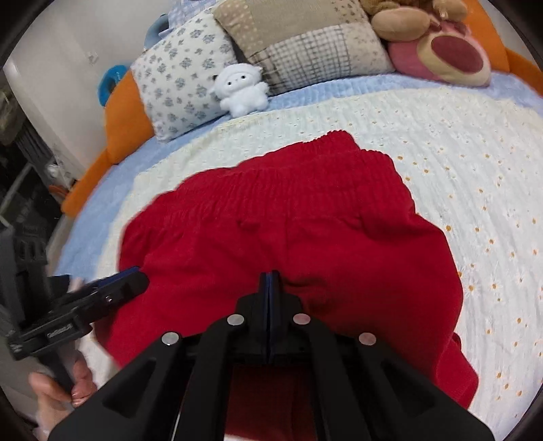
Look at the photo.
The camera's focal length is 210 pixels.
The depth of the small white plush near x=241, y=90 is forty-five centimetres.
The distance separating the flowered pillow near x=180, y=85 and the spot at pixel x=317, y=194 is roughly sixty centimetres.
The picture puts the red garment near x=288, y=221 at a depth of fifteen centimetres.
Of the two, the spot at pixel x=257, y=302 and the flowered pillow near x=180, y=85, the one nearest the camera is the spot at pixel x=257, y=302.
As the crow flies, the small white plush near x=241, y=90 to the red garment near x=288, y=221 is forty-seven centimetres.
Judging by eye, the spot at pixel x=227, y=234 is sixteen centimetres from the camera.
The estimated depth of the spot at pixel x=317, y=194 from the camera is sixteen centimetres.
